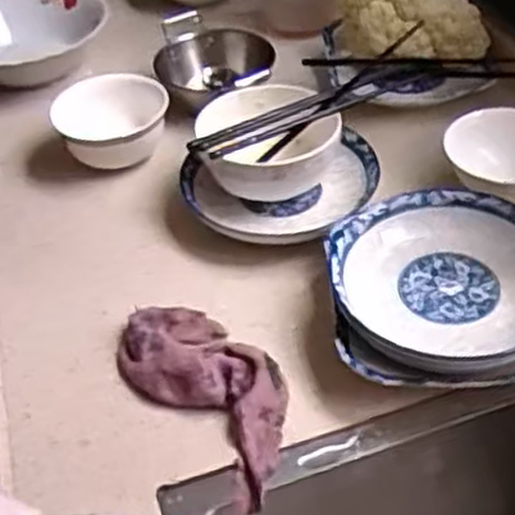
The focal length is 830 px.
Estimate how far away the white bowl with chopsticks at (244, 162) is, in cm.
77.8
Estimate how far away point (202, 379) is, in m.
0.592
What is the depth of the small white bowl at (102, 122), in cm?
83.3
